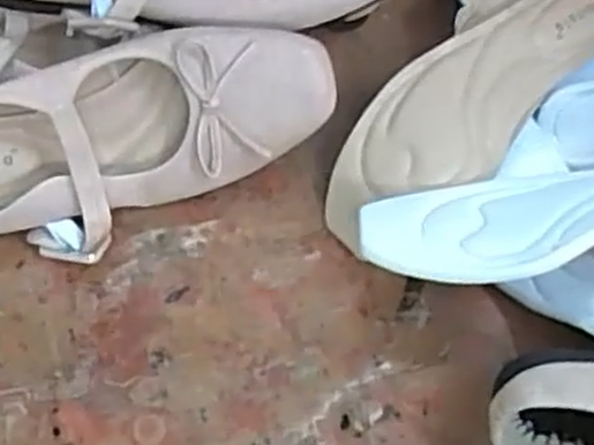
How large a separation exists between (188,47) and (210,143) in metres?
0.052

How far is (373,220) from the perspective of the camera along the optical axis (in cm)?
42.8

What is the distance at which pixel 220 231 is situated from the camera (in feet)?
1.571

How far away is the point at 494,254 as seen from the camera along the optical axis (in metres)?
0.409

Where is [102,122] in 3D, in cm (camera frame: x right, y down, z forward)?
(-10.9, -5.6, 47.3)

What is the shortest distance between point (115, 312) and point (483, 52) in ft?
0.826

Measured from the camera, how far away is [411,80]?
481 mm

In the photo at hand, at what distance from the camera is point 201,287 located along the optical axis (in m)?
0.461

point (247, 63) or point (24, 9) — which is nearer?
point (247, 63)

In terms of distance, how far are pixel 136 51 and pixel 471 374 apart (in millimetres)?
237

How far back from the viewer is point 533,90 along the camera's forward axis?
1.624 feet

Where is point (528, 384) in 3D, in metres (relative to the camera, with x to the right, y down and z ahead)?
(0.098, 0.069, 0.370)

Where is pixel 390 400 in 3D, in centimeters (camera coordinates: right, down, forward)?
(4.6, 8.8, 42.9)

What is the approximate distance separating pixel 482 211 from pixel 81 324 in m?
0.218

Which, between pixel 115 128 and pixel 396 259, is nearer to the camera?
pixel 396 259

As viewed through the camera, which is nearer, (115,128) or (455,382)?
(455,382)

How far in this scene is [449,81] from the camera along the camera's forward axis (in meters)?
0.483

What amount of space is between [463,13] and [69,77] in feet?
0.750

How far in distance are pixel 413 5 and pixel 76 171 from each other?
0.825 feet

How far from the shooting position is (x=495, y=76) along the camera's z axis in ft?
1.602

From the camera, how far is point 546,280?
0.439 meters
